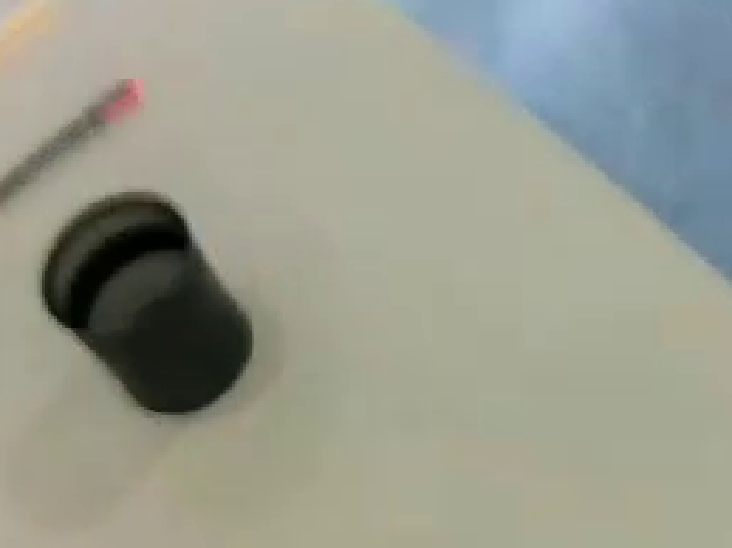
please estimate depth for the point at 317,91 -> About 66.8 cm.
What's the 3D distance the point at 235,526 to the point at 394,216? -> About 20.2 cm.
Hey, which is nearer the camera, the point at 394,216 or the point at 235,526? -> The point at 235,526.
